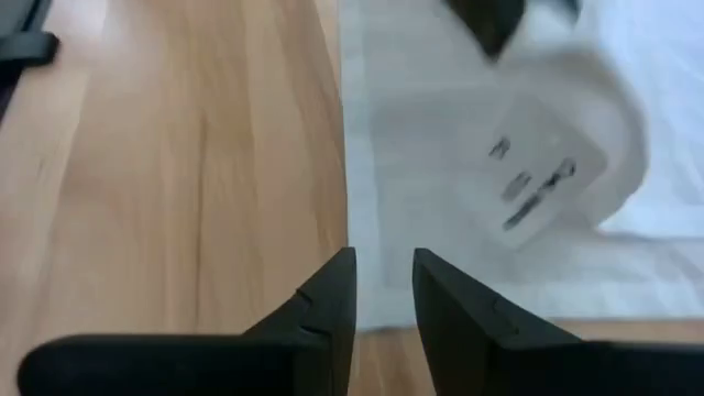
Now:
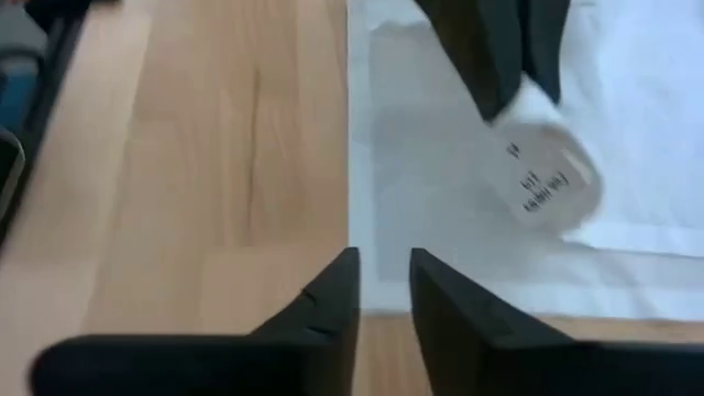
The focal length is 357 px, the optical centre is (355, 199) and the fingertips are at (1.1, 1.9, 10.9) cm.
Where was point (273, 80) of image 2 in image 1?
[223, 129]
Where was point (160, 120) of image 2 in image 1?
[91, 188]
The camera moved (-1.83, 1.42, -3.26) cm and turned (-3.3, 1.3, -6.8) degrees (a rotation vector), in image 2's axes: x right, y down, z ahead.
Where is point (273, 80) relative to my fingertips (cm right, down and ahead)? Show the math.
Match in image 1: (223, 129)
Lens distortion: small
Corrected for the turn = (223, 129) rotated by (3.3, -1.3, 6.8) degrees = (222, 91)
Disparity in x = 222 - 273 = -51 px
Pixels from centre = 222 - 355 = -133 px
Depth = (focal length · move right - pixels from centre · move ahead) / disparity = (357 · (-1.83) - (-133) · (-3.26)) / (-51) = (-653.31 - 433.58) / (-51) = -1086.89 / (-51) = 21.3 cm
Right of the camera = (x - centre x) · depth / focal length = (273 - 355) · 21.3 / 357 = -4.9 cm
Down from the camera = (y - centre y) · depth / focal length = (80 - 199) · 21.3 / 357 = -7.1 cm
Offset = (right, down, depth) - fingertips = (-4.9, -7.1, 21.3) - (1.1, 1.9, 10.9) = (-6.0, -9.0, 10.4) cm
If I closed now, would that point be between the fingertips? no
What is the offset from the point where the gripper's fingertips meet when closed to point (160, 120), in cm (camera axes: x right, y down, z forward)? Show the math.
Match in image 1: (91, 188)
Lens distortion: small
Corrected for the turn = (91, 188) rotated by (3.3, -1.3, 6.8) degrees = (81, 135)
Disparity in x = 81 - 160 = -79 px
Pixels from centre = 81 - 355 = -274 px
Depth = (focal length · move right - pixels from centre · move ahead) / disparity = (357 · (-1.83) - (-274) · (-3.26)) / (-79) = (-653.31 - 893.24) / (-79) = -1546.55 / (-79) = 19.6 cm
Right of the camera ≈ -10.9 cm
Down from the camera ≈ -4.4 cm
Offset = (right, down, depth) - fingertips = (-10.9, -4.4, 19.6) - (1.1, 1.9, 10.9) = (-12.0, -6.3, 8.7) cm
If I closed now, would that point be between the fingertips? no
